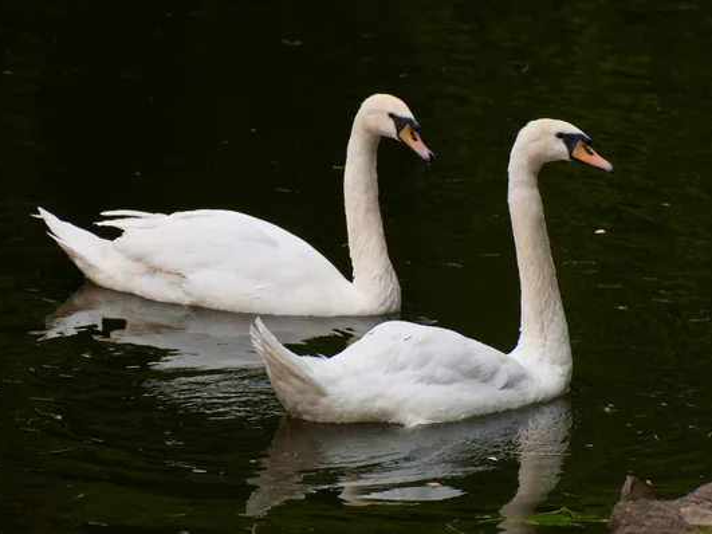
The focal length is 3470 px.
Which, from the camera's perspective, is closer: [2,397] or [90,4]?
[2,397]

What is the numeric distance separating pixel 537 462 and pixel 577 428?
1.14 metres

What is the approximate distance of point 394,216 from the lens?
94.5 feet

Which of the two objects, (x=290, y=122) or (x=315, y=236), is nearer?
(x=315, y=236)

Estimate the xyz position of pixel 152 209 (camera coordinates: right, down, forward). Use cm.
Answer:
(-169, -47, 2868)

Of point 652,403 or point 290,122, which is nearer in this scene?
point 652,403

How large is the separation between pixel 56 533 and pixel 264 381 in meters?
5.02

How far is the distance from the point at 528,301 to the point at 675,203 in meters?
7.59

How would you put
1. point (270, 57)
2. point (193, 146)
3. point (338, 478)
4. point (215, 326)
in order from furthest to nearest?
point (270, 57) → point (193, 146) → point (215, 326) → point (338, 478)

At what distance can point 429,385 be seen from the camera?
66.3ft

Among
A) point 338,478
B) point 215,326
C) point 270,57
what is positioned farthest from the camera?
point 270,57

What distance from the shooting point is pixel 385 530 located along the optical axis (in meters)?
16.7

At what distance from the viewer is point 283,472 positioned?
18455mm

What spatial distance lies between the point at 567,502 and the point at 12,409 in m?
3.77

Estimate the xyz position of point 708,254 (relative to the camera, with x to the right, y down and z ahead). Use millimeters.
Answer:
(2705, -98, 26581)

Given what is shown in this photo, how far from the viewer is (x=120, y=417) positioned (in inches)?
779

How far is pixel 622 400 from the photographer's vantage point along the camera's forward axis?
20836 millimetres

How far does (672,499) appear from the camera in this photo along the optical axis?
57.2 ft

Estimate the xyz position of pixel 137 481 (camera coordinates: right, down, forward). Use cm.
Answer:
(-113, 110, 1787)

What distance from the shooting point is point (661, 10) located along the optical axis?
45.0 meters

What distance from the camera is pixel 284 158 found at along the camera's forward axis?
31.8m

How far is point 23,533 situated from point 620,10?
29.2 meters

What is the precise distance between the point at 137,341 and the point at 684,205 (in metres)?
7.35
